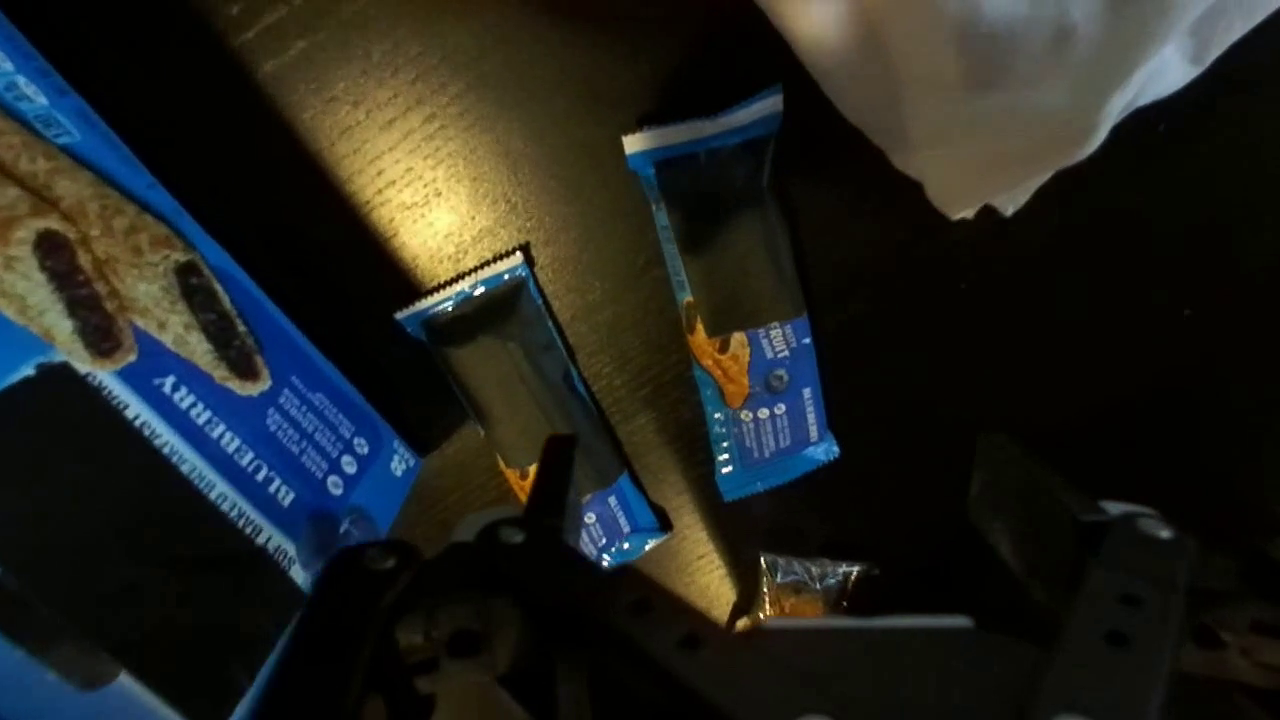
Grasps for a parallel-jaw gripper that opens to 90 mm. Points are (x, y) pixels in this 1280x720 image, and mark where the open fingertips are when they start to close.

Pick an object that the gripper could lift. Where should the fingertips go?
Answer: [[653, 334], [834, 291]]

